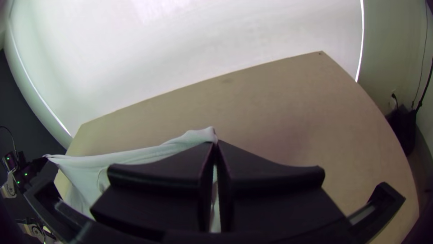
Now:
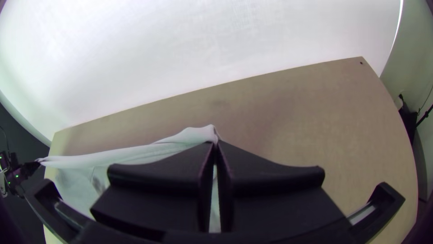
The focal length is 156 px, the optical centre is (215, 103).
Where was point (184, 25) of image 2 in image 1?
[210, 40]
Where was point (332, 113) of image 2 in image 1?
[292, 78]
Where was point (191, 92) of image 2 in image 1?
[213, 79]
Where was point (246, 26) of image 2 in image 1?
[243, 41]
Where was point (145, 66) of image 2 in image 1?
[185, 63]
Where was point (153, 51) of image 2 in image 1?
[192, 54]
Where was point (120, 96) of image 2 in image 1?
[163, 85]
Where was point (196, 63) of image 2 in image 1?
[216, 63]
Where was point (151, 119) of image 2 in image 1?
[187, 94]
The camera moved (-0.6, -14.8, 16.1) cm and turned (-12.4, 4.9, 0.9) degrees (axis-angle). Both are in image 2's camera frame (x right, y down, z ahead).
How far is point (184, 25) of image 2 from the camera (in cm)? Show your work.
In image 1: (210, 40)
Lens distortion: too large to triangulate
Estimated depth ~ 20.7 cm
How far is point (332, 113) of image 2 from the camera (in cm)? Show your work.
In image 1: (292, 78)
Lens distortion: too large to triangulate
Estimated depth ~ 16.8 cm
